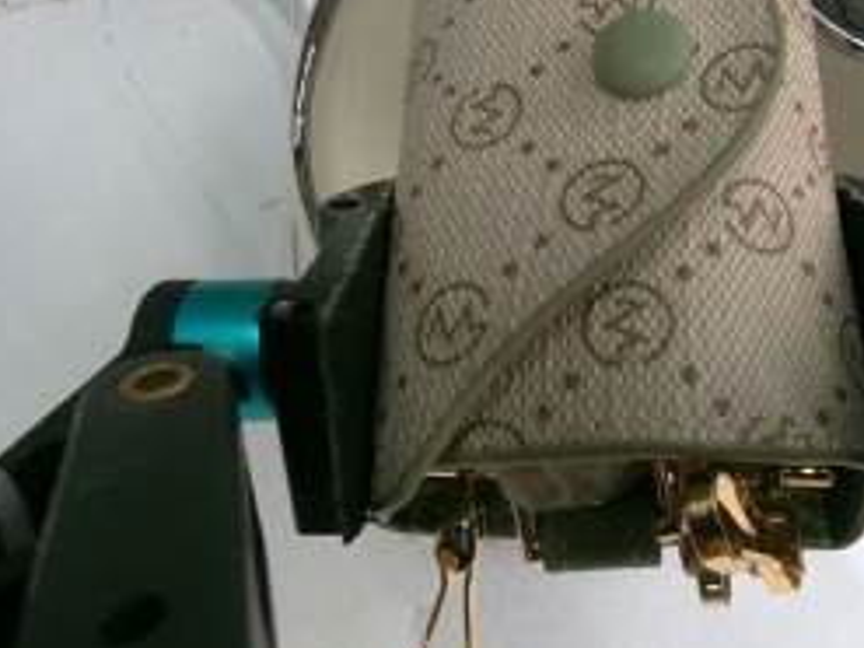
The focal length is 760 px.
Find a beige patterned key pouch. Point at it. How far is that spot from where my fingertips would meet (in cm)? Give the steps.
Where the fingertips would meet: pixel (611, 334), depth ≈ 11.2 cm
Beige patterned key pouch: pixel (620, 338), depth ≈ 8.3 cm
Ahead = object depth - fingertip depth = 8.3 - 11.2 = -2.9 cm
Right of the fingertips ≈ -0.1 cm
Down from the fingertips ≈ -0.2 cm
Total distance = sqrt(ahead^2 + right^2 + down^2) = sqrt((-2.9)^2 + (-0.1)^2 + (-0.2)^2) = 2.9 cm
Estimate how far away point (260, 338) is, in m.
0.077
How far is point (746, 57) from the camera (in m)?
0.092
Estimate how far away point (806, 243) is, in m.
0.090
